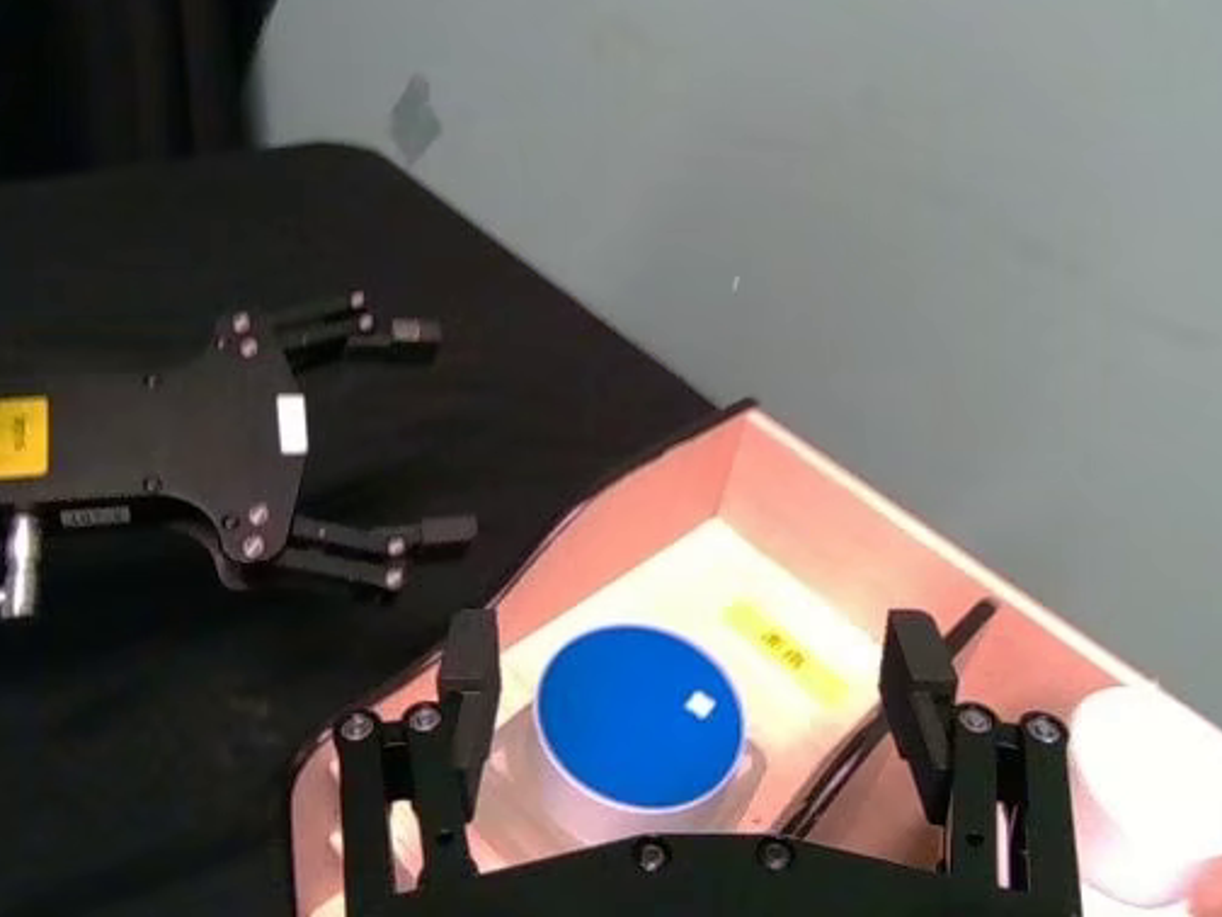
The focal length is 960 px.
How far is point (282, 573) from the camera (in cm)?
28.6
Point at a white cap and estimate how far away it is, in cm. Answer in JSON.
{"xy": [1152, 796], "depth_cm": 18.4}
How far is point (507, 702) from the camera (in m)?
0.295
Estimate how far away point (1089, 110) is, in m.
0.397
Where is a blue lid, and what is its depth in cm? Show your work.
Location: (636, 709)
Edges: (539, 716), (743, 716)
Apparent size = 743 − 539 = 204 px
True size ≈ 5.0 cm
Distance from the camera = focal length × true size ÷ apparent size = 960 × 5.0 ÷ 204 = 23.5 cm
